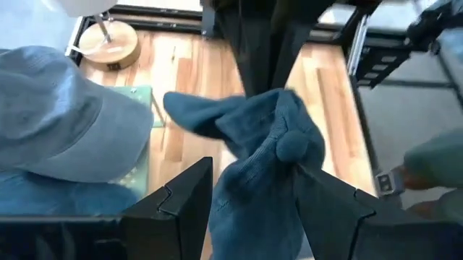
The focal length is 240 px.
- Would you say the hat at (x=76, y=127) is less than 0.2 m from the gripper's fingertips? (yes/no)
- no
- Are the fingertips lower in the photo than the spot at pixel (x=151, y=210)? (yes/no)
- no
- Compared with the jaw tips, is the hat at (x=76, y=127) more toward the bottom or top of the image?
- top
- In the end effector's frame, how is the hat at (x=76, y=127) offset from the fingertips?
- left 0.214 m / down 0.042 m / forward 0.187 m
